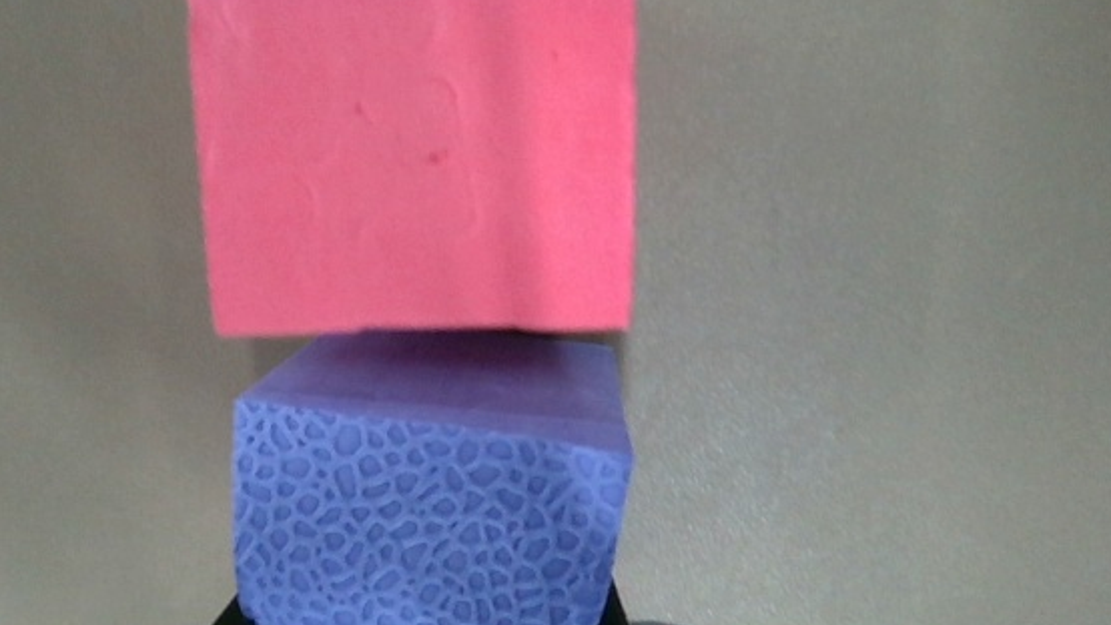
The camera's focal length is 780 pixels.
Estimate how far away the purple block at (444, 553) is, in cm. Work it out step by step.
Physical size: about 5.7 cm
Endpoints: (235, 553), (612, 553)
Size in pixels = 612 - 235 = 377 px
Distance from the camera = focal length * physical size / size in pixels = 780 * 5.7 / 377 = 11.8 cm
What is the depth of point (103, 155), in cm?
17.1
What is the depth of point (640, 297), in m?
0.172
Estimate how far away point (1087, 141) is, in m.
0.162
